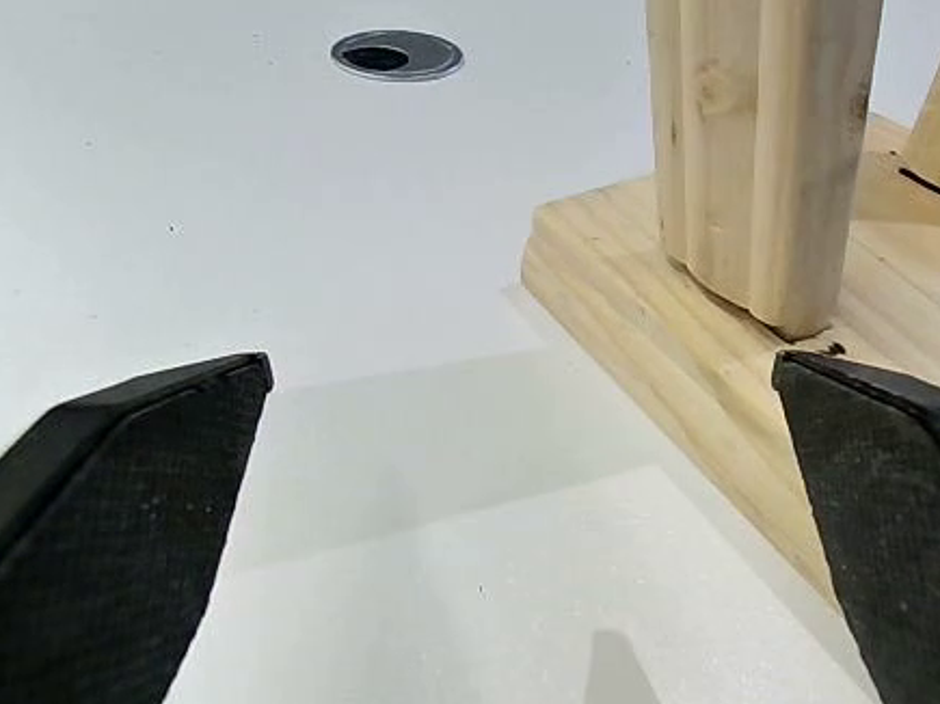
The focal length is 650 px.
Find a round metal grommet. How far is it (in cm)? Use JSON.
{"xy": [372, 55], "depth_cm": 31.0}
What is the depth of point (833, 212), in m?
0.137
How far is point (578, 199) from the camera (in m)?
0.197
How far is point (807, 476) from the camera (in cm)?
9.1
